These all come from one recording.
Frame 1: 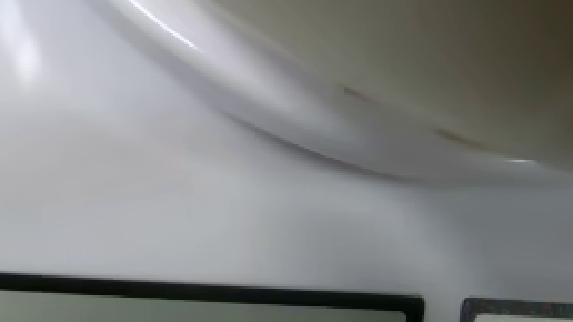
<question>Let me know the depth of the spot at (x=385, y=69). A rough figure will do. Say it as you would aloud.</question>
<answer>nine centimetres</answer>
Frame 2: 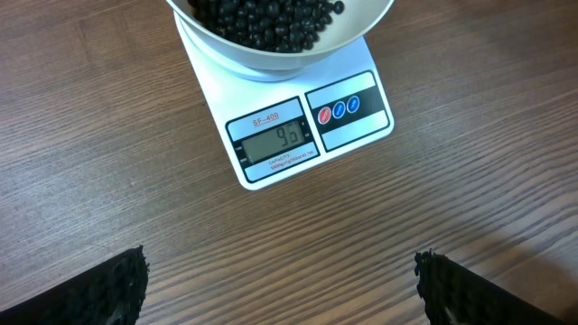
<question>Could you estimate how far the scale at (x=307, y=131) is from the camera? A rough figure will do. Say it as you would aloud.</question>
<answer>twenty-six centimetres</answer>
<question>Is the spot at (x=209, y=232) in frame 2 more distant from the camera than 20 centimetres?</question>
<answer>yes</answer>
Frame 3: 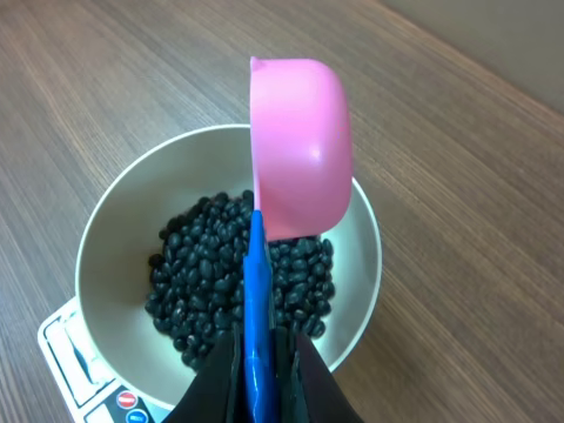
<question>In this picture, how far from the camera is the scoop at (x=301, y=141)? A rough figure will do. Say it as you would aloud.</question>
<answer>twelve centimetres</answer>
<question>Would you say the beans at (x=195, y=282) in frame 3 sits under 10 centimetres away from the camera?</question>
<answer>no</answer>
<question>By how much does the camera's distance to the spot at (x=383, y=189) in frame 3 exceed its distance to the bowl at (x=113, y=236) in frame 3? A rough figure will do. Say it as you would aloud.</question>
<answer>ten centimetres</answer>
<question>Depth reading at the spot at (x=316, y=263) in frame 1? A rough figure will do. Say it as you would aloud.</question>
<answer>nine centimetres</answer>
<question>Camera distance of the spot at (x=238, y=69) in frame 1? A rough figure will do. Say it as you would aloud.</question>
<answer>nine centimetres</answer>
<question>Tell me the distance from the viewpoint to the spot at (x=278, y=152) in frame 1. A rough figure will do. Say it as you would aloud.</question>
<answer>nine centimetres</answer>
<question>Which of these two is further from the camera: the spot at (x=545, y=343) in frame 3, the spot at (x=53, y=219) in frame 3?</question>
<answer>the spot at (x=53, y=219) in frame 3</answer>
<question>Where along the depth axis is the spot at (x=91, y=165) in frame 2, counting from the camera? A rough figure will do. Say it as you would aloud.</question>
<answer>twenty-four centimetres</answer>
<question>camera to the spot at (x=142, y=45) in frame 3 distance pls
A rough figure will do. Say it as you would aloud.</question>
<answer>forty-four centimetres</answer>
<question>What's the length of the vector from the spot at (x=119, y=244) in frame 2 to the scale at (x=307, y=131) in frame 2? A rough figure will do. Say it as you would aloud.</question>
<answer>eighteen centimetres</answer>
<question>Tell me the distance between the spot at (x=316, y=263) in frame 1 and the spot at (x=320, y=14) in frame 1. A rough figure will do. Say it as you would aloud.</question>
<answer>three centimetres</answer>
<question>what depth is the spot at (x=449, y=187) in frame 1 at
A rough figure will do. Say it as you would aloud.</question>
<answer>ten centimetres</answer>
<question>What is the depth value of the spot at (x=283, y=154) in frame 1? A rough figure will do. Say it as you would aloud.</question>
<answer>nine centimetres</answer>
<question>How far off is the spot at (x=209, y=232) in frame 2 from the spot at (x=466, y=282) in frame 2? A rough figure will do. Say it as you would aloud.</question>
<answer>twenty-one centimetres</answer>
